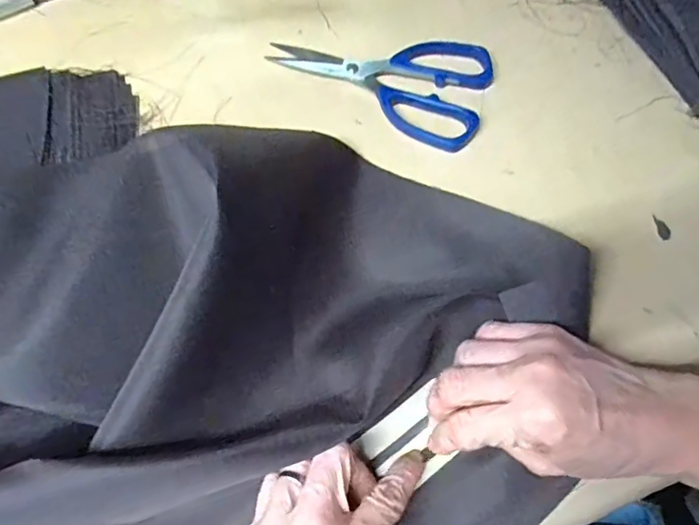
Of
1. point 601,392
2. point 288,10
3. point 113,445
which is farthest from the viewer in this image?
point 288,10

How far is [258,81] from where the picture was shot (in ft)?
1.349

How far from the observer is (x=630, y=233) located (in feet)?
1.156

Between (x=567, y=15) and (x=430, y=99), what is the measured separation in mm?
149

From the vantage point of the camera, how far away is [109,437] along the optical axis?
22.3 cm

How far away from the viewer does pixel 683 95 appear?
385mm

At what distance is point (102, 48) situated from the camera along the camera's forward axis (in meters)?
0.418

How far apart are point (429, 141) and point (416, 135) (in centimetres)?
1.1

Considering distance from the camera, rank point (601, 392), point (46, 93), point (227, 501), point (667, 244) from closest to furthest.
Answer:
point (601, 392) → point (227, 501) → point (667, 244) → point (46, 93)

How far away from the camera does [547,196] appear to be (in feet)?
1.197

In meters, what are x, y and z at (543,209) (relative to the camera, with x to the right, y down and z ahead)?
(0.137, -0.038, 0.360)

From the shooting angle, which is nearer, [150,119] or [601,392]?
[601,392]

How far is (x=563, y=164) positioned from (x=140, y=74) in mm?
339

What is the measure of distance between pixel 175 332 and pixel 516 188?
25.5 centimetres

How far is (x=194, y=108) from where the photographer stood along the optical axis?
0.405 meters

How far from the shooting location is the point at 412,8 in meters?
0.433

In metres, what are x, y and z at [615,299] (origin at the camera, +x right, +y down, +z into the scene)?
(0.175, 0.024, 0.334)

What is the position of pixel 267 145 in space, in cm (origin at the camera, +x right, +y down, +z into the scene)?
(-5.7, -8.0, 35.1)

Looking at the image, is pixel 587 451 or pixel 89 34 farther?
pixel 89 34

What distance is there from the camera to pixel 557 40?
418 millimetres

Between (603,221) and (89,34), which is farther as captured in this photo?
(89,34)

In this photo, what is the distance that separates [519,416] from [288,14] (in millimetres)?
366

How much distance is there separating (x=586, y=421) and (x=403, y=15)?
34.6 cm
